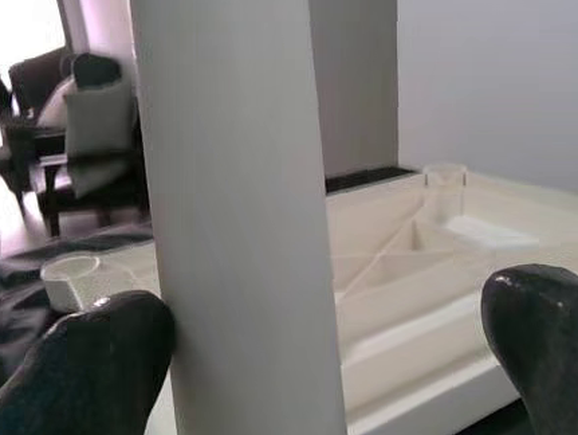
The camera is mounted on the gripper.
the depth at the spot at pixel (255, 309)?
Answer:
0.093 metres
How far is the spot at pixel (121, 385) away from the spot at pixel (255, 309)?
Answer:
0.027 metres
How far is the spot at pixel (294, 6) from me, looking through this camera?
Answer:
0.097 metres
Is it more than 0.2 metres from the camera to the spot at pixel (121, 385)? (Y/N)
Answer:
N
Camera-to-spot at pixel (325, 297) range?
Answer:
0.100 metres
